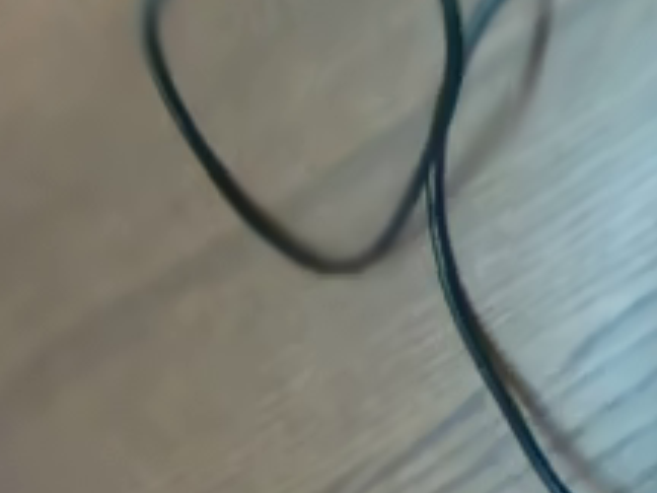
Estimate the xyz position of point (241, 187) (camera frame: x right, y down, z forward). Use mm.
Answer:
(-28, -21, 351)

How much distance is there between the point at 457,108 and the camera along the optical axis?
0.31 metres

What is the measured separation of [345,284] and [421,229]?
0.03 meters

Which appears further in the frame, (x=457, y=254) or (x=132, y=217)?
(x=132, y=217)

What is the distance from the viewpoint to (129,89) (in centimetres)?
37.3

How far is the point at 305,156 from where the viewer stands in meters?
0.34

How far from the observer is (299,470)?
34.6 centimetres

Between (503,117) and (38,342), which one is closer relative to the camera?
(503,117)

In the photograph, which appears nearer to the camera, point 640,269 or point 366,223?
point 640,269

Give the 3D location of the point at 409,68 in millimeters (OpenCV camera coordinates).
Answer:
(27, -57, 316)

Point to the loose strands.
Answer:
[433, 144]

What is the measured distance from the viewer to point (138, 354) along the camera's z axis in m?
0.38

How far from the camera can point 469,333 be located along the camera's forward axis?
0.31 m

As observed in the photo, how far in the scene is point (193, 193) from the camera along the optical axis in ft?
1.19

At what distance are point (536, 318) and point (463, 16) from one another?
0.10 meters

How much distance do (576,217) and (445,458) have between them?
8.9cm

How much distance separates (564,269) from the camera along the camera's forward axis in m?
0.29

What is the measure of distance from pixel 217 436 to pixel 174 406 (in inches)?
0.81
